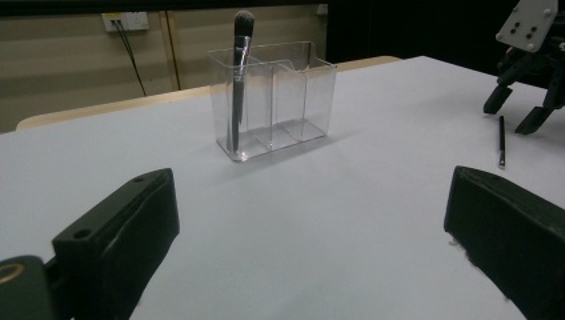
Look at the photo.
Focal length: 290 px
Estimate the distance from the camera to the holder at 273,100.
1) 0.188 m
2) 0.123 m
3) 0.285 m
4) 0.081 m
3
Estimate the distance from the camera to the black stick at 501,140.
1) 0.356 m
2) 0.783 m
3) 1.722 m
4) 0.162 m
1
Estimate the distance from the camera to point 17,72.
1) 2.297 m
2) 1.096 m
2
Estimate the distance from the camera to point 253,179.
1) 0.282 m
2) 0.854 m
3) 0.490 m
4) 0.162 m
1
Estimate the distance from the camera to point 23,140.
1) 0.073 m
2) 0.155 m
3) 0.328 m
3
